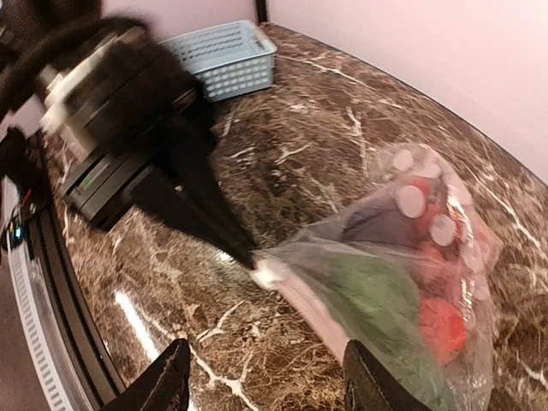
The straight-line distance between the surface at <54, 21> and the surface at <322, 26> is 27.9 inches.
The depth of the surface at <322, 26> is 25.7 inches.
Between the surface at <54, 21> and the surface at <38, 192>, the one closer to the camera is the surface at <54, 21>.
